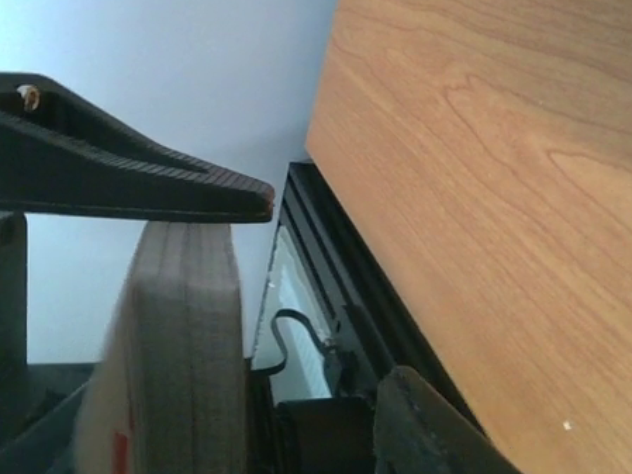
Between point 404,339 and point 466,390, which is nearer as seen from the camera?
point 466,390

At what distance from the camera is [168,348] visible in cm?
7.7

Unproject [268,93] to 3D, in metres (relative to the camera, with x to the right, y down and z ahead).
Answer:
(-0.046, -0.136, 0.515)

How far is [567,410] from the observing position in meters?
0.214

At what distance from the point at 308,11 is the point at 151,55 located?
5.74 inches

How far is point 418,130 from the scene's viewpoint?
316 mm

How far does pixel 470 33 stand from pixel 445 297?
0.432 feet

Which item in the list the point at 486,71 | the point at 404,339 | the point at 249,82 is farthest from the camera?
the point at 249,82

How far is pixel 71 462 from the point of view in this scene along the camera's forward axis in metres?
0.062

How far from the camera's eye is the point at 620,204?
19.3cm

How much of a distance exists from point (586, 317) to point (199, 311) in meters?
0.172

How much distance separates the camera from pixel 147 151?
127mm

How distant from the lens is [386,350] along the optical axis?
354 mm

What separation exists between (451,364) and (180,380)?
226 millimetres

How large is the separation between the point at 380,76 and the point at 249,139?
207 millimetres

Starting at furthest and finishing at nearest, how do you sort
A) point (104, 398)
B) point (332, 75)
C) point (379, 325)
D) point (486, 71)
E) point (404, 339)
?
point (332, 75)
point (379, 325)
point (404, 339)
point (486, 71)
point (104, 398)

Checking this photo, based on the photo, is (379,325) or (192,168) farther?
(379,325)

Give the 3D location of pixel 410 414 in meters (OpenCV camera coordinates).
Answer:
(0.013, 0.025, 0.080)

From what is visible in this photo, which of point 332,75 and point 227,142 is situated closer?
point 332,75

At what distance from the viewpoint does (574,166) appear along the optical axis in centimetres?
21.0

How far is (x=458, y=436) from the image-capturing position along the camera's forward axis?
69 mm

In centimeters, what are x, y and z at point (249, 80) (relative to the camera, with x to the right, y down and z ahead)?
(-6.2, -14.6, 50.3)

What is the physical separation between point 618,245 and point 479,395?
0.102m
